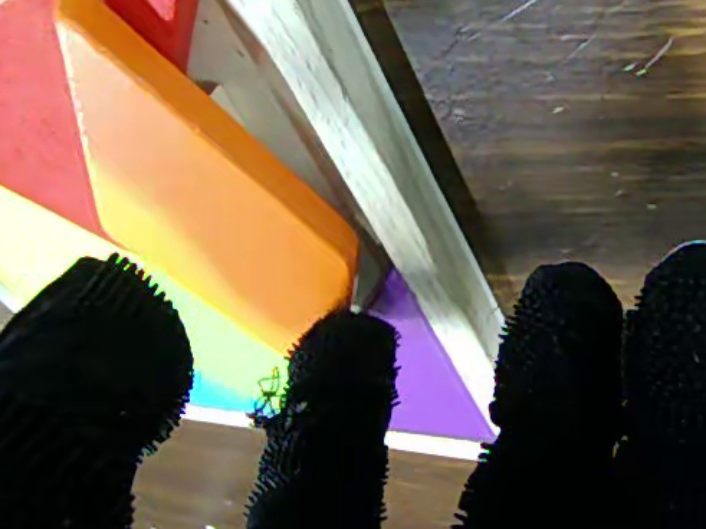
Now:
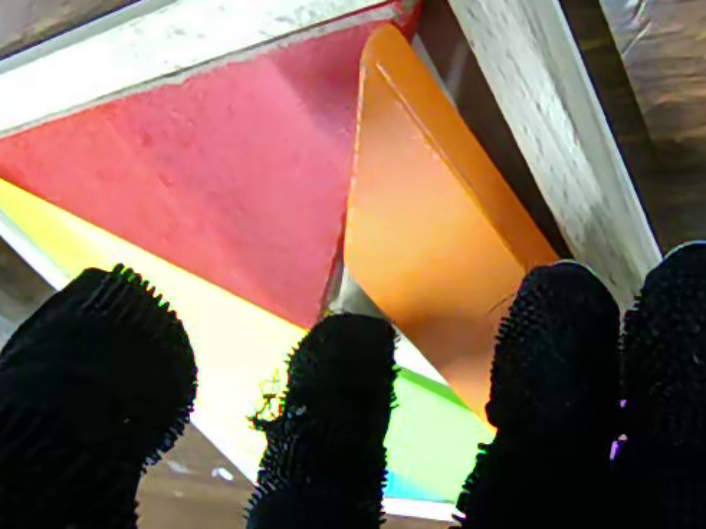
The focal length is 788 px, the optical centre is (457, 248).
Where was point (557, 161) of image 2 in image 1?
[331, 114]
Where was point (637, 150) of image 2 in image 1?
[414, 107]
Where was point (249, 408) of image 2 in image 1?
hidden
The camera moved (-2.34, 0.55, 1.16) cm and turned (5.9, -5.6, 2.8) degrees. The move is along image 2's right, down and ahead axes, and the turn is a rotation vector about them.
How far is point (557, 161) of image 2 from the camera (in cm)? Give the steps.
Match in image 1: (331, 114)
Lens distortion: small
With the camera's turn undone = (331, 114) rotated by (-5.9, 5.6, -2.8) degrees = (406, 202)
Disparity in x = 406 - 557 = -151 px
Pixels from centre = 406 - 457 = -51 px
Depth = (focal length · move right - pixels from centre · move ahead) / disparity = (788 · (-2.34) - (-51) · 1.16) / (-151) = (-1843.92 - (-59.16)) / (-151) = -1784.76 / (-151) = 11.8 cm
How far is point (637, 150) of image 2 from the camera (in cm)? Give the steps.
Match in image 1: (414, 107)
Lens distortion: small
With the camera's turn undone = (414, 107) rotated by (-5.9, 5.6, -2.8) degrees = (486, 190)
Disparity in x = 486 - 637 = -151 px
Pixels from centre = 486 - 457 = 29 px
Depth = (focal length · move right - pixels from centre · move ahead) / disparity = (788 · (-2.34) - 29 · 1.16) / (-151) = (-1843.92 - 33.64) / (-151) = -1877.56 / (-151) = 12.4 cm
